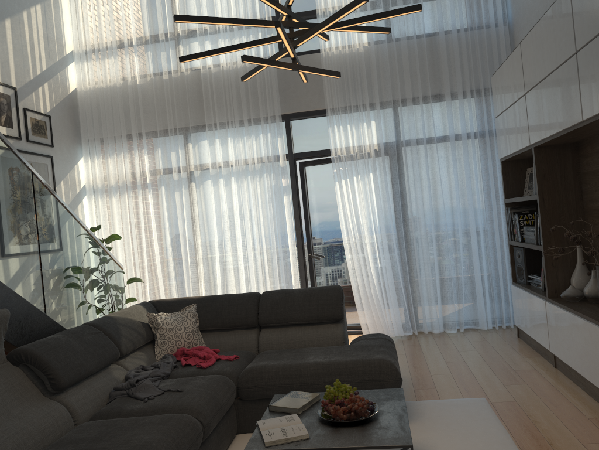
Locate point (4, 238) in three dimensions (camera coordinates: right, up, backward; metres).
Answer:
(-1.68, -0.08, -2.96)

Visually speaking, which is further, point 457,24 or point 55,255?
point 457,24

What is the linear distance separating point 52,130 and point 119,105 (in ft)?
2.45

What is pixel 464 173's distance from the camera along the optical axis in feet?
17.3

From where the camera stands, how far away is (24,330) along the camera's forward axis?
2.99 m

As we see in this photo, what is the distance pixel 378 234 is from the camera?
17.6ft

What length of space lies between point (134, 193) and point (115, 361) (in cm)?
293

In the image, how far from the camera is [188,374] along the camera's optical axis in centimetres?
328

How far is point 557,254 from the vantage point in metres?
3.90

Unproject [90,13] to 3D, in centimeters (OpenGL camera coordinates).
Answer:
(-238, 241, -591)

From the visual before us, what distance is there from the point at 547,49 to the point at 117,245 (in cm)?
462

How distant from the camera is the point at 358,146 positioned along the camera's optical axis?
17.7ft

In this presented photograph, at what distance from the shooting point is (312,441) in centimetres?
220

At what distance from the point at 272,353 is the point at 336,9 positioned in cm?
379

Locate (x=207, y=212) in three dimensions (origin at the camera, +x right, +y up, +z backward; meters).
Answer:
(-1.02, 0.14, -5.77)

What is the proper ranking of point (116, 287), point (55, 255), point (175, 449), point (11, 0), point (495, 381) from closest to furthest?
point (175, 449) < point (55, 255) < point (495, 381) < point (116, 287) < point (11, 0)

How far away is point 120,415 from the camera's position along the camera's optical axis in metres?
2.65

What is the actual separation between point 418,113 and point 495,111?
77 centimetres

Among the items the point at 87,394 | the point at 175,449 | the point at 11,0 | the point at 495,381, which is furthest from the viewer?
the point at 11,0

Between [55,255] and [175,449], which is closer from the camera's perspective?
[175,449]

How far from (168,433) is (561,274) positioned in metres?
3.07

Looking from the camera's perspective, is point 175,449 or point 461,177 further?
point 461,177

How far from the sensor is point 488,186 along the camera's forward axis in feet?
17.6
